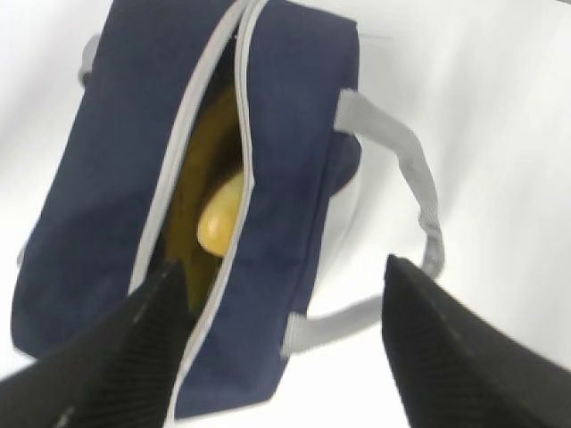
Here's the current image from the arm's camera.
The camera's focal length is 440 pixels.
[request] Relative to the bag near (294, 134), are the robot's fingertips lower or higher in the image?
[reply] Lower.
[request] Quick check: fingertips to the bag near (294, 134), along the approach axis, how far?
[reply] 3.9 inches.
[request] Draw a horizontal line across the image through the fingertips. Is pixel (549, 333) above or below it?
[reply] Below.
